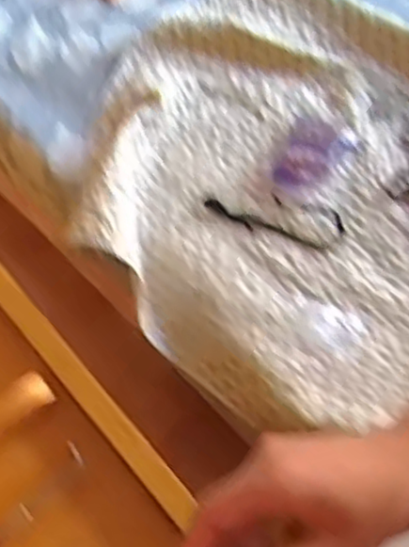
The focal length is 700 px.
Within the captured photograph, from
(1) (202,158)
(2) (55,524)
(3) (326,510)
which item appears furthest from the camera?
(1) (202,158)

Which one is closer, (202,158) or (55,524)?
(55,524)

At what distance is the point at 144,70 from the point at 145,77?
0.02m

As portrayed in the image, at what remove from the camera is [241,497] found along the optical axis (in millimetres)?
364

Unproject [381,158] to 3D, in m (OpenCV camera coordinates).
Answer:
(0.284, -0.185, 1.109)

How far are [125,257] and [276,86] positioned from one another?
0.41 metres

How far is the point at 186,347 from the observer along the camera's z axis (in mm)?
1049

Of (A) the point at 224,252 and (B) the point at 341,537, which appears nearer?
(B) the point at 341,537

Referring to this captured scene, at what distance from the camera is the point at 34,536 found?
0.49m

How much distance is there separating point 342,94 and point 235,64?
0.618 ft

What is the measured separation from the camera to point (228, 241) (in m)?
1.05

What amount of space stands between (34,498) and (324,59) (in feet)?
3.00

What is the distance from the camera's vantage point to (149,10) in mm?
1215

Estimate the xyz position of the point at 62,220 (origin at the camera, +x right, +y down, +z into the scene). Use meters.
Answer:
(-0.248, -0.093, 1.209)

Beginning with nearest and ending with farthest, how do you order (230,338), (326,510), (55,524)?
(326,510) < (55,524) < (230,338)

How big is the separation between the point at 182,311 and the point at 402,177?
40.8 cm

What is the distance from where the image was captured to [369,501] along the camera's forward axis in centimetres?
35.9

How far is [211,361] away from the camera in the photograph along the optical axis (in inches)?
40.57

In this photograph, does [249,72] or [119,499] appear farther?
[249,72]

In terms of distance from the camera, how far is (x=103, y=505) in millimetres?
512

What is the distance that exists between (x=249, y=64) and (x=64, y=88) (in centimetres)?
32.3

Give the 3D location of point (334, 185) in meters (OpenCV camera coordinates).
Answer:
(0.204, -0.140, 1.089)

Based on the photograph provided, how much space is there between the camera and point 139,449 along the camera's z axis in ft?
1.66
